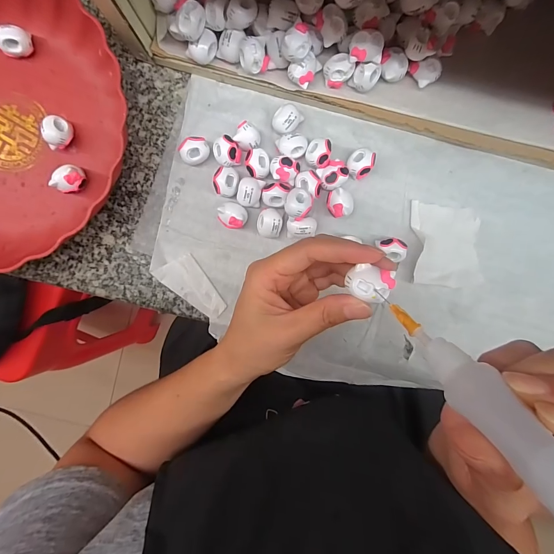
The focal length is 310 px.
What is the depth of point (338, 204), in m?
0.264
